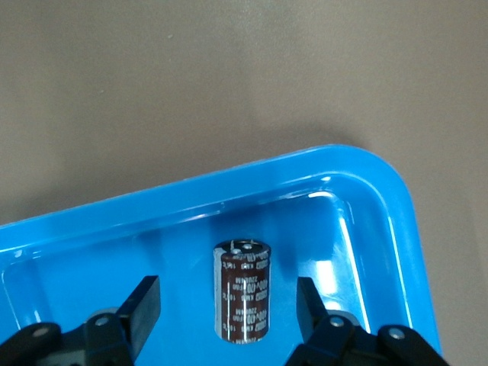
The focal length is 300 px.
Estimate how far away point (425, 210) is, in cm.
16.2
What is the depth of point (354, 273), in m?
0.166
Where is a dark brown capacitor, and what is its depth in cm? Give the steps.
Pixel: (245, 294)
Endpoints: (242, 239), (242, 344)
Size in the image = 344 - 239 = 105 px
Physical size: about 5.2 cm
Depth = focal length * physical size / size in the image = 300 * 5.2 / 105 = 14.9 cm
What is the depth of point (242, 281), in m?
0.143
